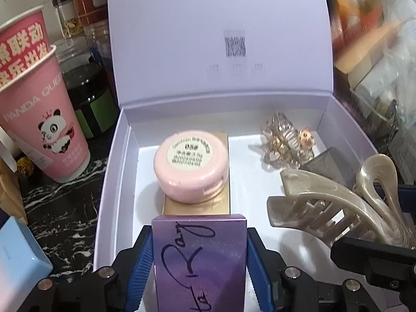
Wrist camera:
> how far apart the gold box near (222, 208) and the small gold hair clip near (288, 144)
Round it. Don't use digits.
four inches
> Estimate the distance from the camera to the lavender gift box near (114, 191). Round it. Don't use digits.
six inches
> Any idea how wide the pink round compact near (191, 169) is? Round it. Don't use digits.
two inches
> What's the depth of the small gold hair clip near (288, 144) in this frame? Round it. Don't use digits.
seven inches
